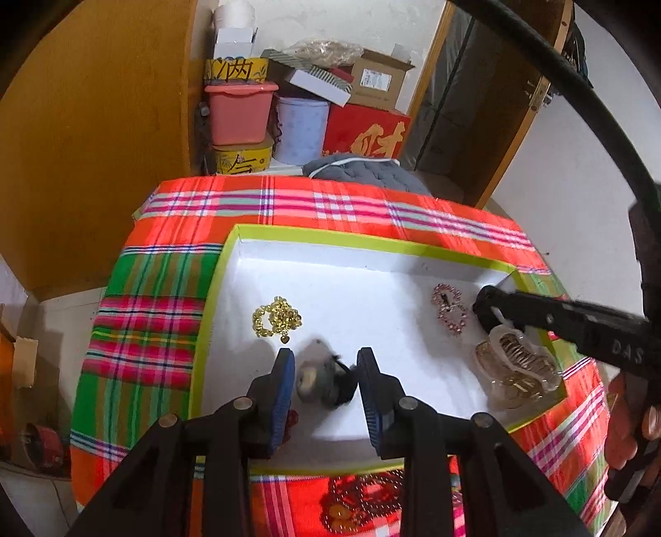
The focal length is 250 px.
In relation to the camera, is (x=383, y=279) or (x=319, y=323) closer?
(x=319, y=323)

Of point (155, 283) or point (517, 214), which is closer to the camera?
point (155, 283)

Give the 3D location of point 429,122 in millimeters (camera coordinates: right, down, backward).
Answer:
(678, -1114, -1341)

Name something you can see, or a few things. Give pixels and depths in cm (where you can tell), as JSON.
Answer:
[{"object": "grey hair tie", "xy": [322, 381]}, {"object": "white tray", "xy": [330, 269], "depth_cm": 20.1}]

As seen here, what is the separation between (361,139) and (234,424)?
1.11m

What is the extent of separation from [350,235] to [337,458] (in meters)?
0.15

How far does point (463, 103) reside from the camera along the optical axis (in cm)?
123.8

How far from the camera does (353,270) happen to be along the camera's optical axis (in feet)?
0.67

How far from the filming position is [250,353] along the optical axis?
14.6 centimetres

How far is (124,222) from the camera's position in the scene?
49.2 centimetres

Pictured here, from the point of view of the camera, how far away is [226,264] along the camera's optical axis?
0.515 feet

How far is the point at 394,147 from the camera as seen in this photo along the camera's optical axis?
40.18 inches

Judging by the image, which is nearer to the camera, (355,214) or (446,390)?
(446,390)

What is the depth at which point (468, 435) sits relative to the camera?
0.208 ft

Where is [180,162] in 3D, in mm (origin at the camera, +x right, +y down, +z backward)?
(-336, -288, -457)

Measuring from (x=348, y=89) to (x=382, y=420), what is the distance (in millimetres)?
942

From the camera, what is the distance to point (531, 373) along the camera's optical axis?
136 millimetres

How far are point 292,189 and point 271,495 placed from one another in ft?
0.89
